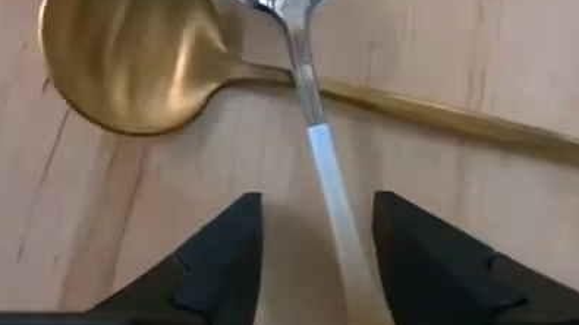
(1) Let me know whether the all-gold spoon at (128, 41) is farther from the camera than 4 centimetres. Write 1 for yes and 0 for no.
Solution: 1
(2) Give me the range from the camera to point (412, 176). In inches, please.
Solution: approximately 4.2 inches
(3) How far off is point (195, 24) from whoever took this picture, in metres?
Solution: approximately 0.096 metres
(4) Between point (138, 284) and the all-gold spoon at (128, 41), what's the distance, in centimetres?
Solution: approximately 5.1 centimetres
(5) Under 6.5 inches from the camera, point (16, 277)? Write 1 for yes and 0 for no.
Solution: 1
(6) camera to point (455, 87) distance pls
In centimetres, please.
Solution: approximately 10.9 centimetres
